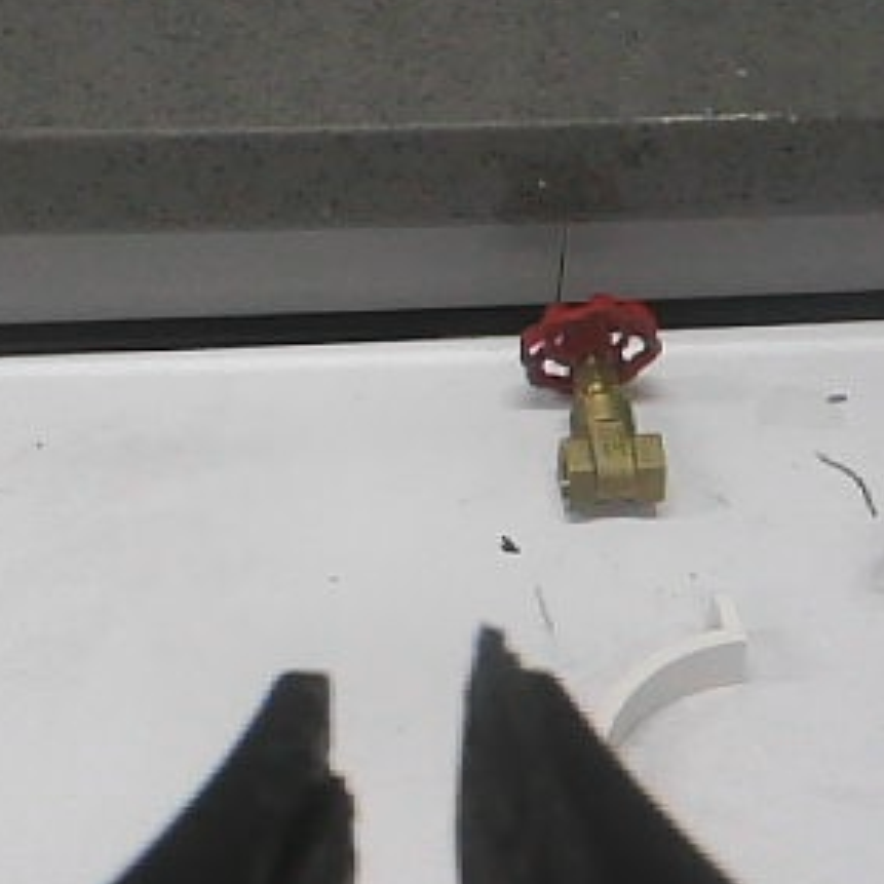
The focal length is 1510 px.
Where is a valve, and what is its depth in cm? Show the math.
Location: (589, 346)
Edges: (587, 304), (604, 503)
Size in the image = sqrt((604 - 587)^2 + (503 - 304)^2) = 200 px
Real size ≈ 7.1 cm
Depth = focal length * real size / size in the image = 1510 * 7.1 / 200 = 53.6 cm
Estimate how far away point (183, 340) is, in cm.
58.8
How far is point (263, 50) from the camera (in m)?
0.568
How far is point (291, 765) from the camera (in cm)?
10.7
